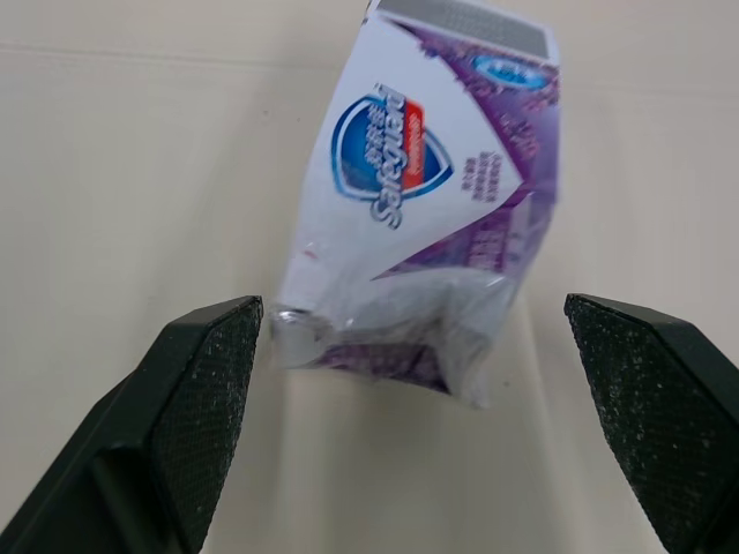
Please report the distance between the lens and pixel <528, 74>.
around 0.111 m
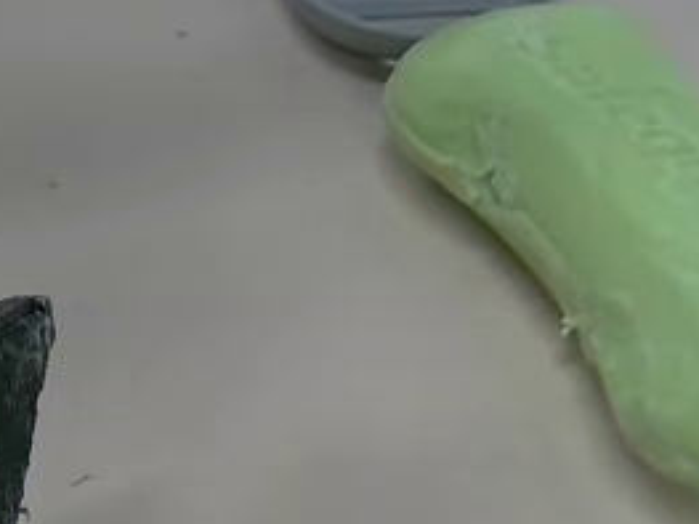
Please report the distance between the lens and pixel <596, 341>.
around 0.141 m
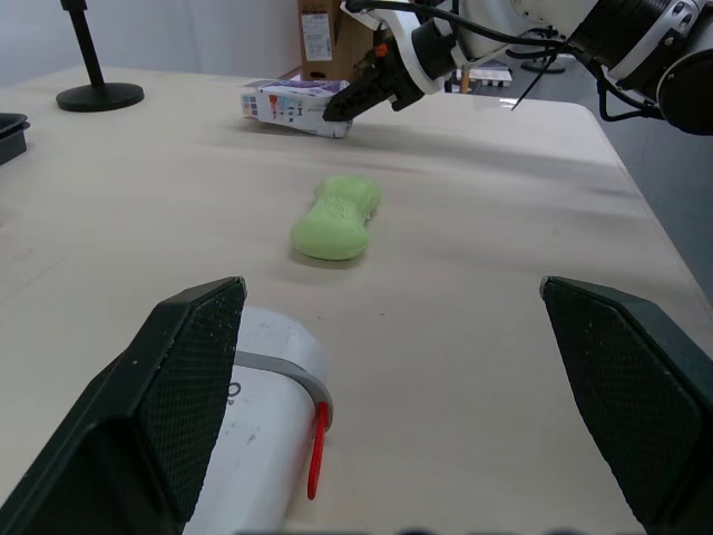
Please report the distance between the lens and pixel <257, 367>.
around 0.167 m
